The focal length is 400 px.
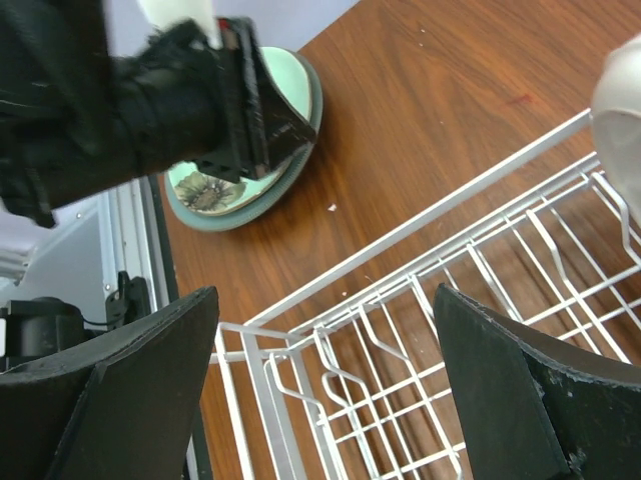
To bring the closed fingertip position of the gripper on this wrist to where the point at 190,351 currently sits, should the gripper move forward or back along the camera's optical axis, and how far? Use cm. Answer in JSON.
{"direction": "back", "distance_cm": 3.1}

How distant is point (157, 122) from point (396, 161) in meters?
0.226

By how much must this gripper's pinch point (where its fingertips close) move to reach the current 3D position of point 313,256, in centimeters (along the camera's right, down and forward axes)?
(-1.3, -0.8, 23.7)

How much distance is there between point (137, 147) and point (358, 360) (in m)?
0.233

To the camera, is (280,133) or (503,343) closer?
(503,343)

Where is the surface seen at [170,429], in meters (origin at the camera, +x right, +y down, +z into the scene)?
(-0.042, 0.049, 0.103)

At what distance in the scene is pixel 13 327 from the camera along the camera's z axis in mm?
342

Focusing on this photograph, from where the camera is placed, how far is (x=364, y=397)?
0.321 metres

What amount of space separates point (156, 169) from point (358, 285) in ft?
0.648

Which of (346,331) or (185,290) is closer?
(346,331)

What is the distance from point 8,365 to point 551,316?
0.430m

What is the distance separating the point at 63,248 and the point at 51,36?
582mm

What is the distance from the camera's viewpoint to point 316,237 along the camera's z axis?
391 millimetres

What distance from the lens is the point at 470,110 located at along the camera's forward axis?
1.140ft

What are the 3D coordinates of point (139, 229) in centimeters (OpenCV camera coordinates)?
(-25.7, -2.2, 53.3)

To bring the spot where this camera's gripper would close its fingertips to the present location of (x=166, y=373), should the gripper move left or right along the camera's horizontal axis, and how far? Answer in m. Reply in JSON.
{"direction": "left", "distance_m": 0.040}

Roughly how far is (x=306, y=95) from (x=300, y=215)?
0.390 ft

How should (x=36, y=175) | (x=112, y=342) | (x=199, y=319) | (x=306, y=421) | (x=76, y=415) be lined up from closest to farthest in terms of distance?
(x=76, y=415) → (x=112, y=342) → (x=199, y=319) → (x=36, y=175) → (x=306, y=421)

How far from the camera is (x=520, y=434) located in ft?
0.267

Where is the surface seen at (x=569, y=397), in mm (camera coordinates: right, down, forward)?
(40, 25, 64)

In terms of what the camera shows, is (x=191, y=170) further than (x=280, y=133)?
Yes

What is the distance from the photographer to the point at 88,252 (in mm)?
582

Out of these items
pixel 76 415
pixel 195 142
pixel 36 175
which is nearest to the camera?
pixel 76 415

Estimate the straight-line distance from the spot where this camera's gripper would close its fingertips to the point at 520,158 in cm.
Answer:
13.7

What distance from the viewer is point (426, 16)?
0.400m

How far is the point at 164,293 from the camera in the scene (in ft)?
1.564

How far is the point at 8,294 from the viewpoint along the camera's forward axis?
66.8 cm
